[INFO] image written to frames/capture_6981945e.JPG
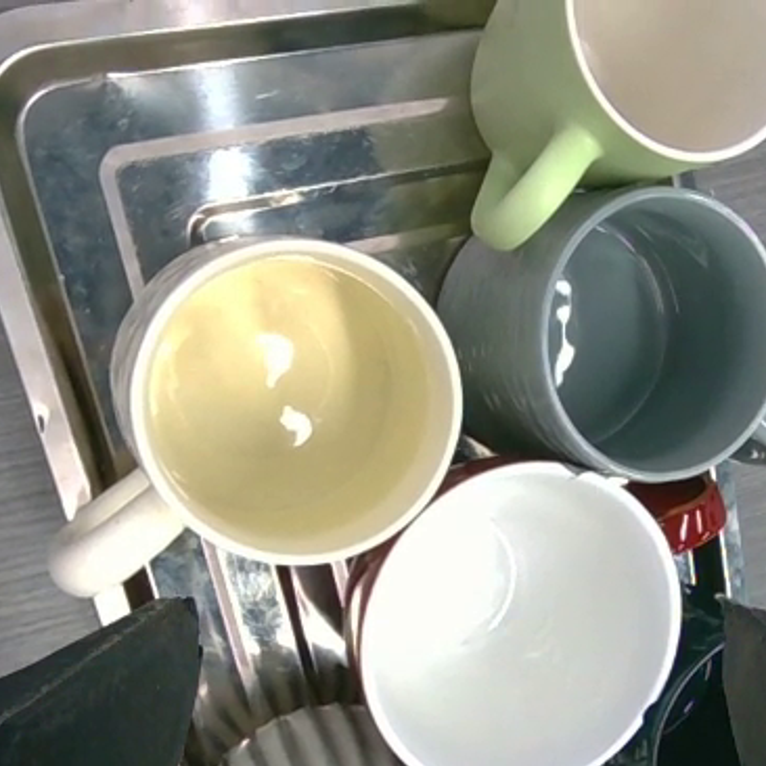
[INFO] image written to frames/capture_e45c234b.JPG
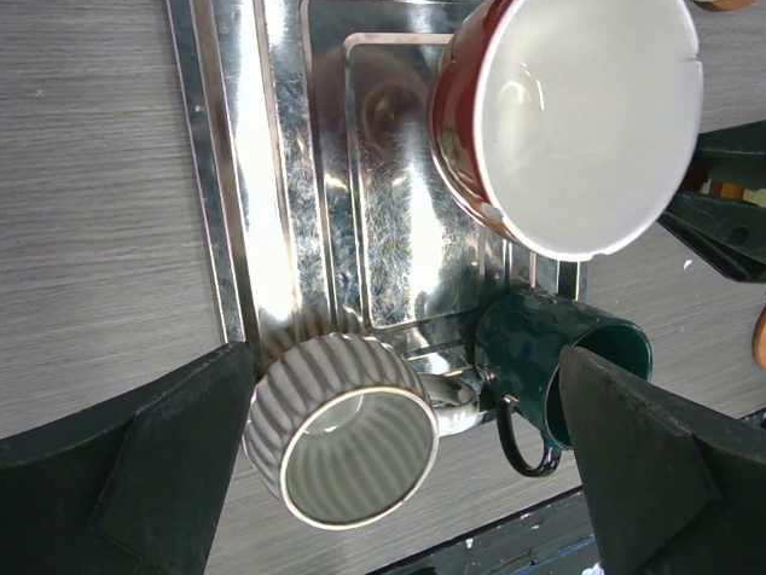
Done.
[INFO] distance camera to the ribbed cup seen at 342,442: 320 millimeters.
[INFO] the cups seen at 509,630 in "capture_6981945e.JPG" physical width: 111 millimeters.
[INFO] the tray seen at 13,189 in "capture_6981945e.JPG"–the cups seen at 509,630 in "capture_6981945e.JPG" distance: 231 millimeters.
